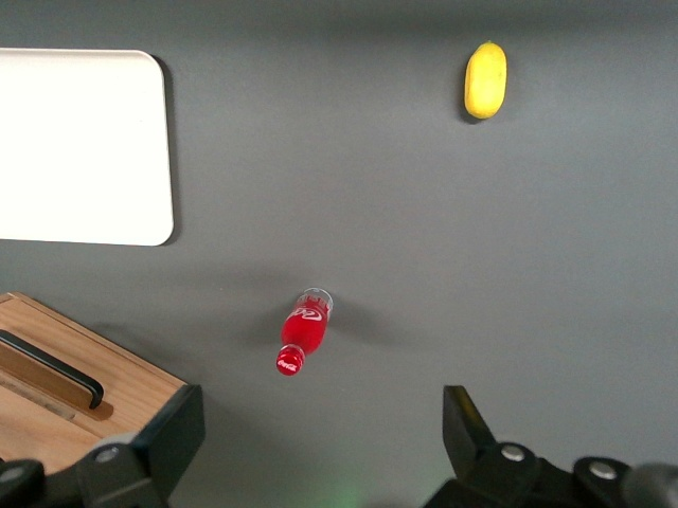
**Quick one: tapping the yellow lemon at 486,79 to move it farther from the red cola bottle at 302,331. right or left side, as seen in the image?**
left

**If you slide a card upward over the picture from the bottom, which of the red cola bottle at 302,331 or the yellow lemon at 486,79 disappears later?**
the yellow lemon

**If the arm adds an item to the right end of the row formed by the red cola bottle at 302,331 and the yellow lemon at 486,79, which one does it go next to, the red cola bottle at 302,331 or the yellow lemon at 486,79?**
the yellow lemon

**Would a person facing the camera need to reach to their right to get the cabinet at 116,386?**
yes

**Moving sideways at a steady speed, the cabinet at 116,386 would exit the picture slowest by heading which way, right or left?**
right

